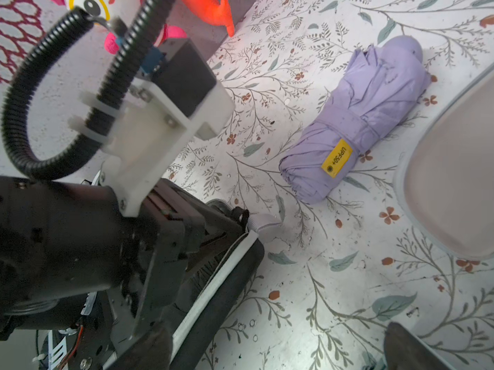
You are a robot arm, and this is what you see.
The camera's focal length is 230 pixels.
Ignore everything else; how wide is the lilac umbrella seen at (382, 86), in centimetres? Roughly 6.0 cm.
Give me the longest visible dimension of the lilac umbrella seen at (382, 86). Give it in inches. Estimated 6.6 in.
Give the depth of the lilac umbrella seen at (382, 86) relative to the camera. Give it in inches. Close to 7.9 in.
